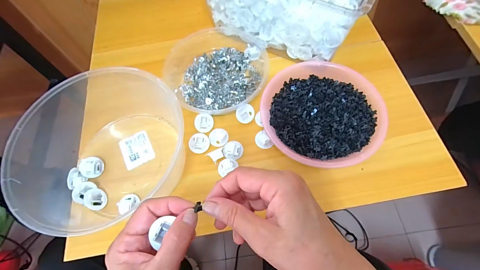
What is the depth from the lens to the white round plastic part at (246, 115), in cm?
39.6
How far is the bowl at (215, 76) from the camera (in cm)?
44.3
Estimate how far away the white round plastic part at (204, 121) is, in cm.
40.0
